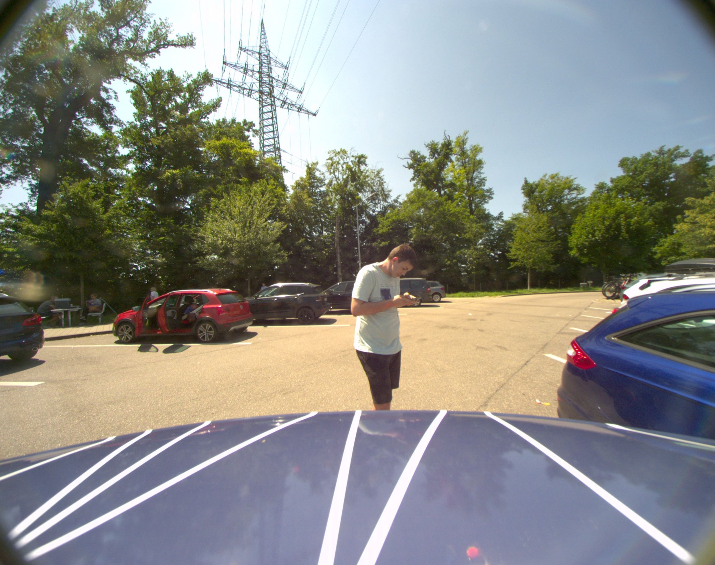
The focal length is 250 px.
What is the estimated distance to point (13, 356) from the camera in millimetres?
5078

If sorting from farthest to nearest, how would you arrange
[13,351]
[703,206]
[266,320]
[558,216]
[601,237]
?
1. [558,216]
2. [601,237]
3. [703,206]
4. [266,320]
5. [13,351]

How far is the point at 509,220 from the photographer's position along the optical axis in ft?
138

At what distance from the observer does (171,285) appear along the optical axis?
20.9 m

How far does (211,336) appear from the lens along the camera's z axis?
6.74 metres

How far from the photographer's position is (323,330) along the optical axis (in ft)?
29.7

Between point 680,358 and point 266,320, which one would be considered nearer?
point 680,358

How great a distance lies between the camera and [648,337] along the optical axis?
1498 millimetres

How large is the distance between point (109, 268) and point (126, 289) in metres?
7.64

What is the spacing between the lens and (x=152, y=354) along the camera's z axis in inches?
252

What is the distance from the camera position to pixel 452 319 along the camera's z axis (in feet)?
34.4

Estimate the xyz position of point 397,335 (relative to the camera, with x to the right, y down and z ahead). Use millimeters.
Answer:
(318, 408, 2042)

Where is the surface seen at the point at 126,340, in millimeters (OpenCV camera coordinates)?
(-6492, 1544, 7015)

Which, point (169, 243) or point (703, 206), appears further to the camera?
point (169, 243)

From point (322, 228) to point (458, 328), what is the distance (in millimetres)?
22891

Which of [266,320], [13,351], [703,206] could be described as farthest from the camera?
[703,206]

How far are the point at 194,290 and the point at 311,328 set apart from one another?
15.8 metres

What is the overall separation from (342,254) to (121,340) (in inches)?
853

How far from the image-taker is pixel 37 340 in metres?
5.47

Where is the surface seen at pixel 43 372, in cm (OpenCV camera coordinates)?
(-661, 183, 526)

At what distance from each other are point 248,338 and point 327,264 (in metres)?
19.7

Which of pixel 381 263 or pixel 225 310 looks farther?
pixel 381 263

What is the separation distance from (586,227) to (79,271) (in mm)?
38827
